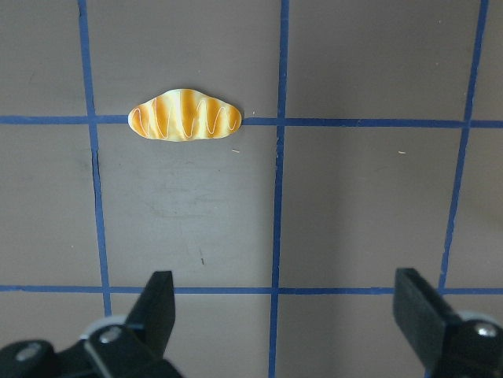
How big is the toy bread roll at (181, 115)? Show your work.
Physical span ≈ 13.5 cm
Opposite edges: (128, 115), (241, 115)
Span in pixels = 241 − 128 = 113 px
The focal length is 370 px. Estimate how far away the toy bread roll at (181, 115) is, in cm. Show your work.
Distance from the camera = focal length × physical span ÷ span in pixels = 370 × 13.5 ÷ 113 = 44.2 cm
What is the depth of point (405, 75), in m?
0.456
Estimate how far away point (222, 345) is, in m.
0.547
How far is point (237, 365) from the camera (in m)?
0.556
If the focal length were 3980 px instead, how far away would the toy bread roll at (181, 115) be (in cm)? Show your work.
Distance from the camera = focal length × physical span ÷ span in pixels = 3980 × 13.5 ÷ 113 = 475.5 cm
